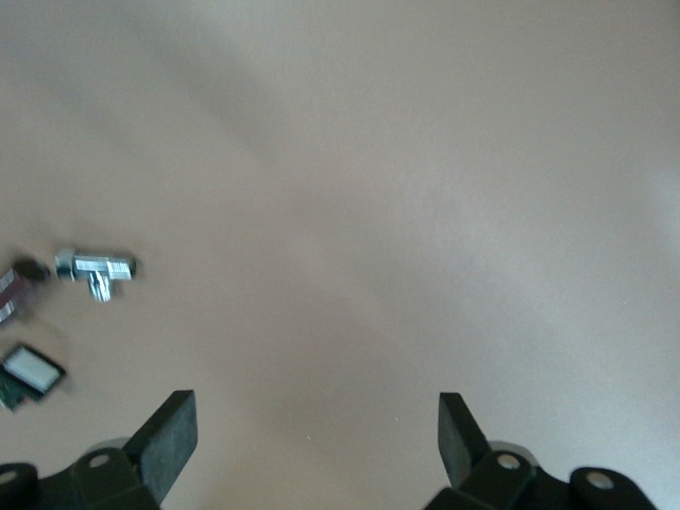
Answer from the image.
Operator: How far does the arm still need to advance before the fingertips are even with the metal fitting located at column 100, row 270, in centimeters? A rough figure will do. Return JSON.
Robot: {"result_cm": 18}
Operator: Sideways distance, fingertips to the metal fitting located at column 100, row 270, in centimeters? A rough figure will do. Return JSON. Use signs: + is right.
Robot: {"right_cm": -19}
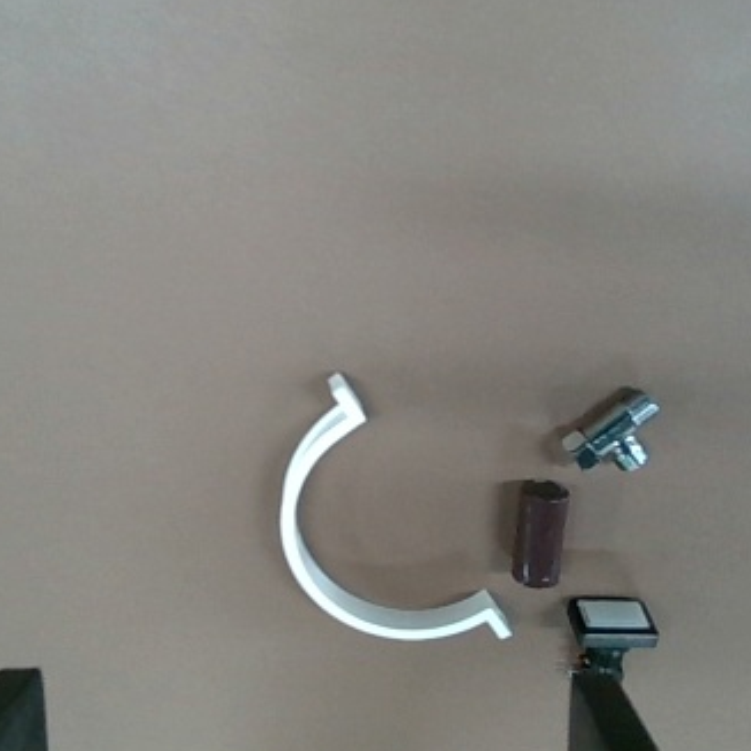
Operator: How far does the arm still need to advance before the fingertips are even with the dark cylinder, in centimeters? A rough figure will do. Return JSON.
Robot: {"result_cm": 37}
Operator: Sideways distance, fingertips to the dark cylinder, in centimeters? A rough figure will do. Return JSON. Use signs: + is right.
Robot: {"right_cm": 12}
